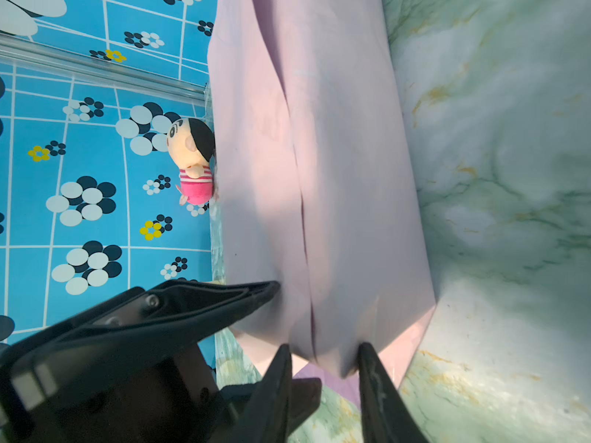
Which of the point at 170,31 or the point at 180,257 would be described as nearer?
the point at 170,31

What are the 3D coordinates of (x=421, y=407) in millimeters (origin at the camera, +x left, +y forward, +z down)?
(-70, 132, 96)

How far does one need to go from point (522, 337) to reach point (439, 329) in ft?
0.117

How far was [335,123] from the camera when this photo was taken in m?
0.104

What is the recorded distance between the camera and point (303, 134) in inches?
3.95

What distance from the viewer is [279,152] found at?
4.34 inches

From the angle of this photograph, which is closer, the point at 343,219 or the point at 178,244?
the point at 343,219

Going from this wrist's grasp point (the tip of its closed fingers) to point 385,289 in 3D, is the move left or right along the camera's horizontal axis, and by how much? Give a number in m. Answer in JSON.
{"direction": "right", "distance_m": 0.030}

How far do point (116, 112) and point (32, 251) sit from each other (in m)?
0.333

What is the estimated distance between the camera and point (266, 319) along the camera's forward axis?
128 mm

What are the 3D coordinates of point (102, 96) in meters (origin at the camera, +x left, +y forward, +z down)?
(0.459, 0.633, -0.281)

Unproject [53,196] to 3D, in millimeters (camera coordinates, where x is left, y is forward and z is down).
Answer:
(515, 581, -50)

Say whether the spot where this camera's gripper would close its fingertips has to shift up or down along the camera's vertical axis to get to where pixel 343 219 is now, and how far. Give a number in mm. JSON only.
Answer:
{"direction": "up", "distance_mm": 50}

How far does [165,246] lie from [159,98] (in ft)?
1.203

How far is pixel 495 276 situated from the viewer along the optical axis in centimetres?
10.2

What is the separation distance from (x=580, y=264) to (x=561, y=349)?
3.1 centimetres

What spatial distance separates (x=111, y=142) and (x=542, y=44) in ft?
2.555

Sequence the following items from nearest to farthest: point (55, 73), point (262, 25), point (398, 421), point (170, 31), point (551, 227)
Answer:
point (398, 421), point (551, 227), point (262, 25), point (170, 31), point (55, 73)

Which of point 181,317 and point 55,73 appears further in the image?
point 55,73

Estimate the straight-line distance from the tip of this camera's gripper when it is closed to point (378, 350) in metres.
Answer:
0.025

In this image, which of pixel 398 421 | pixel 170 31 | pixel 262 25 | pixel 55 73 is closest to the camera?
pixel 398 421

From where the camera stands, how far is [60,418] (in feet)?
0.316

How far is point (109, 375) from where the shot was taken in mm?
97

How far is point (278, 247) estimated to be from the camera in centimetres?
11.4

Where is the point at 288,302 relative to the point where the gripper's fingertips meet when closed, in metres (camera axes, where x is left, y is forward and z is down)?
(0.012, 0.013, -0.016)

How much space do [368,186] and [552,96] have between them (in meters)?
0.075

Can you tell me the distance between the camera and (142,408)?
118mm
